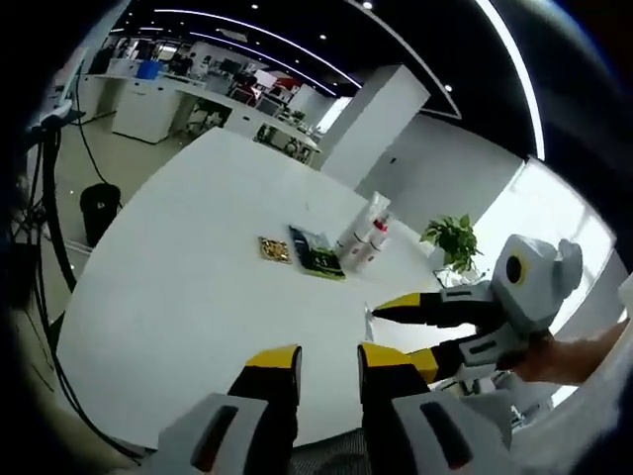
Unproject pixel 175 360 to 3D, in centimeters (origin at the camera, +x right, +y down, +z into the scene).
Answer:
(-15.6, 11.3, 15.0)

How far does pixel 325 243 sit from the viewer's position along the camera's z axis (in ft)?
1.729

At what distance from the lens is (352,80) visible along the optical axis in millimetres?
3708

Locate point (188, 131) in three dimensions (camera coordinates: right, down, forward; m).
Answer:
(-2.229, -1.919, 2.403)

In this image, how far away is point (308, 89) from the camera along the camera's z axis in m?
4.639

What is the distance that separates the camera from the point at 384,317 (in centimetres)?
19.4

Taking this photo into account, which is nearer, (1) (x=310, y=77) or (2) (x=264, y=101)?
(2) (x=264, y=101)

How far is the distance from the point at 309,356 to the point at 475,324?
213 mm

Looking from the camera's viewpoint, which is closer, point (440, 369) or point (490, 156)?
point (440, 369)

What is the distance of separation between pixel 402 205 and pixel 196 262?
326.7 cm

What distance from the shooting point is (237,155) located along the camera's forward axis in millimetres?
661

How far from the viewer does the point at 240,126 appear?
71.87 inches

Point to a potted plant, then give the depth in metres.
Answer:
(447, 242), 1.060 metres

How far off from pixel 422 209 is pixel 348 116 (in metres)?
1.744

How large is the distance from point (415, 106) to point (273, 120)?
2110mm

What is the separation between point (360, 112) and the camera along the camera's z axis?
2.349m

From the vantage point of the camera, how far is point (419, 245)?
1.364 metres

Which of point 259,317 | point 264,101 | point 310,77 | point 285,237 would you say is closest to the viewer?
point 259,317
